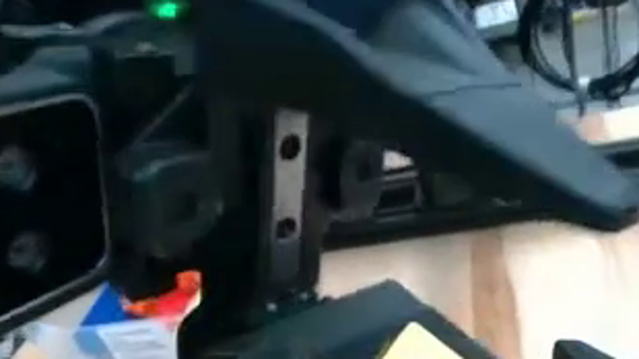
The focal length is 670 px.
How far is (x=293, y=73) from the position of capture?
0.12 meters

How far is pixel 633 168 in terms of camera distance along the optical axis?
1.615 ft

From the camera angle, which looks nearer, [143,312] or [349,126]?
[349,126]

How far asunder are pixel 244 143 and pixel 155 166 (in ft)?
0.07

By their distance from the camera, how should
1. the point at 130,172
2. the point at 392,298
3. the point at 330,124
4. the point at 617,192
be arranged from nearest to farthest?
1. the point at 617,192
2. the point at 330,124
3. the point at 130,172
4. the point at 392,298

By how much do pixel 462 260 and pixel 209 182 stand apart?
354 millimetres

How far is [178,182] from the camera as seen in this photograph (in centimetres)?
15.0

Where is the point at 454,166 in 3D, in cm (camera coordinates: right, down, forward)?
(2.1, -0.2, 10.6)

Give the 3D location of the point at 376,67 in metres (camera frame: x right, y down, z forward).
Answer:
(0.010, -0.019, 0.114)

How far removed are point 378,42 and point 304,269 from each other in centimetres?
6.6

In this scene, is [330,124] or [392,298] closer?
[330,124]

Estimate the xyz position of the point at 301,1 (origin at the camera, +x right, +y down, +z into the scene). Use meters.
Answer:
(-0.003, -0.033, 0.130)

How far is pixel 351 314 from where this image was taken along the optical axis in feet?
0.52

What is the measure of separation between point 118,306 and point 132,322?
1.49 inches

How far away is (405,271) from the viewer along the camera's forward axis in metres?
0.49

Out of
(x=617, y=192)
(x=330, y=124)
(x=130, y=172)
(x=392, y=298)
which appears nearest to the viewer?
(x=617, y=192)

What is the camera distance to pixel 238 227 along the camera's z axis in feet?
0.53

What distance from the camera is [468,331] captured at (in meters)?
0.41

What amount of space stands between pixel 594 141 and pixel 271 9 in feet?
1.60

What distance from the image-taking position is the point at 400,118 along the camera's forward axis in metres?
0.11

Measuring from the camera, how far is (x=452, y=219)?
514 millimetres

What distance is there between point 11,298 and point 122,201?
0.099 ft

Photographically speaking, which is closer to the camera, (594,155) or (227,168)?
(594,155)
